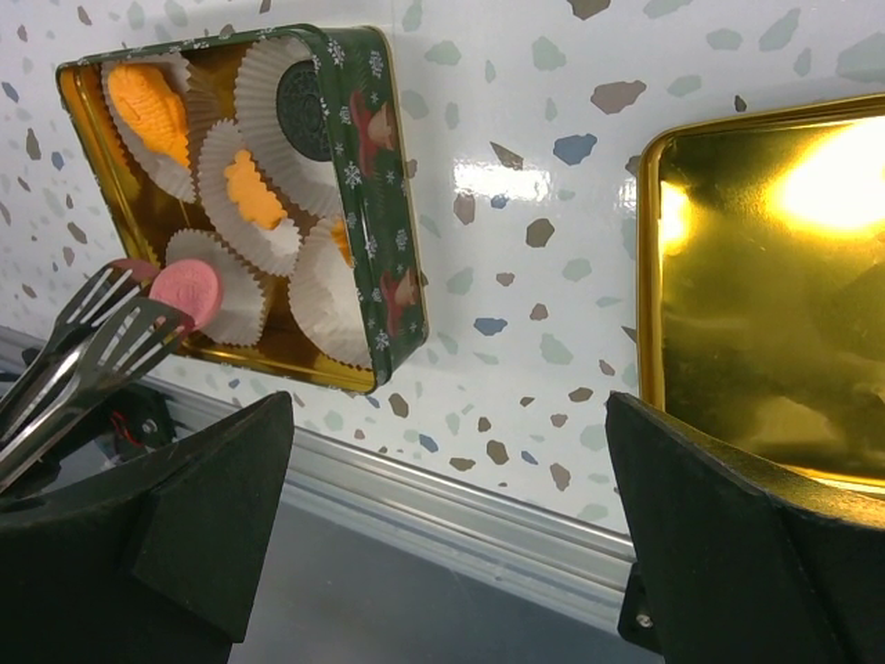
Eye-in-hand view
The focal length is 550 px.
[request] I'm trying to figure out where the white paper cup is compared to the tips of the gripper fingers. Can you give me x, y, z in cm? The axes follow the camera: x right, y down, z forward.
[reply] -13.0, -4.6, 18.1
